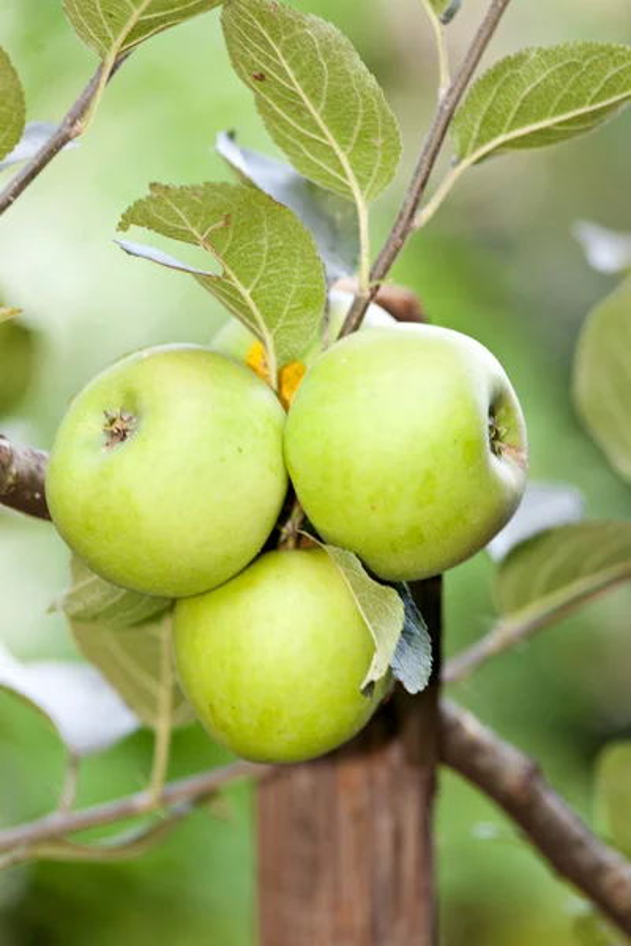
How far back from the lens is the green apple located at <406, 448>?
The green apple located at <406, 448> lies at roughly 48.1 cm from the camera.

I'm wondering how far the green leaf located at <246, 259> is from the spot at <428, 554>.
Taking depth into account, the spot at <428, 554> and the green leaf located at <246, 259> are 10.1 cm apart.

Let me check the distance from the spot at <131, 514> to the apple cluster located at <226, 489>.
A string stretched from the spot at <131, 514> to the apple cluster located at <226, 489> would measure 2.7 cm.

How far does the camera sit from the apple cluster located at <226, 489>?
Seen from the camera, the apple cluster located at <226, 489> lies at a depth of 49.1 cm.

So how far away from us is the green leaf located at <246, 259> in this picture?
The distance between the camera and the green leaf located at <246, 259> comes out to 51.1 cm.

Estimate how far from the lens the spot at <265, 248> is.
The spot at <265, 248> has a depth from the camera of 50.9 cm.

